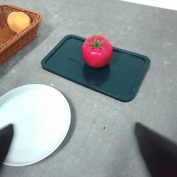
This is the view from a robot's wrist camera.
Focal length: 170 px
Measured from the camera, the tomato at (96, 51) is 15.6 inches away.
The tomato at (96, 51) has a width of 2.9 inches.
